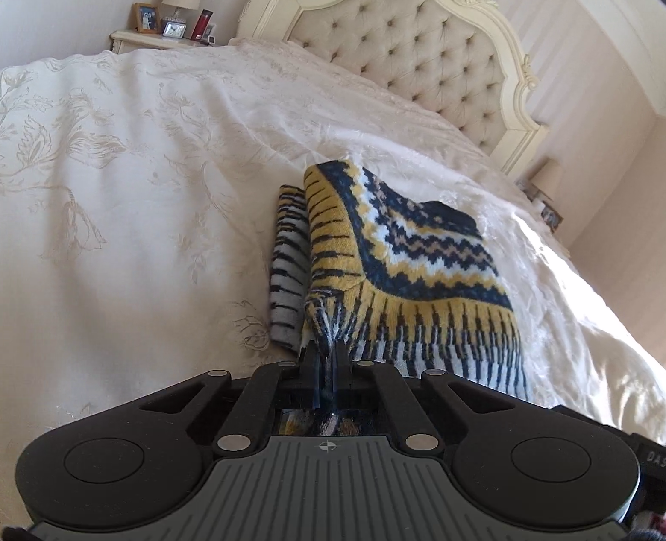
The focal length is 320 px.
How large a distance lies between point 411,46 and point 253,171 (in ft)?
5.066

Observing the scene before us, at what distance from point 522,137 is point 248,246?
2021 mm

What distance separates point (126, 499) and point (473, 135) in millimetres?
1951

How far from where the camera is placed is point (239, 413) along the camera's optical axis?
0.071m

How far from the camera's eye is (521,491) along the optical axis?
4.0 cm

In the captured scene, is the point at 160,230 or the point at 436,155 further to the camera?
the point at 436,155

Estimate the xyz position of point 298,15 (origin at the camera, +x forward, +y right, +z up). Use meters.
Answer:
(1.207, -0.165, 1.270)

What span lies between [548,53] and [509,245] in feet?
5.837

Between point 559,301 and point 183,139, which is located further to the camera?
point 559,301

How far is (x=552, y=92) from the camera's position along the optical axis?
1.435 m

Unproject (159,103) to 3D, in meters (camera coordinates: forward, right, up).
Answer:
(0.309, -0.210, 0.205)

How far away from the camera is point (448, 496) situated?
0.143ft

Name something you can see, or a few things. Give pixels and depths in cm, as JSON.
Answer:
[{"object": "wide bed", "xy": [138, 171], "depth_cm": 19.0}, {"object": "bedside table", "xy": [159, 40], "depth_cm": 98.7}, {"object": "red flask", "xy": [200, 24], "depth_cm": 114.3}, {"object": "tufted beige headboard", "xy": [398, 63], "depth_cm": 136.4}]

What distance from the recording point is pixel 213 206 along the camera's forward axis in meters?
0.209

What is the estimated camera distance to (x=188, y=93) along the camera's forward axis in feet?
1.200

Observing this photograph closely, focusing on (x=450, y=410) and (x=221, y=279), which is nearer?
(x=450, y=410)

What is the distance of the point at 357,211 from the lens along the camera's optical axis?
215 mm

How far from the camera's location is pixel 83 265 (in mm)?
123
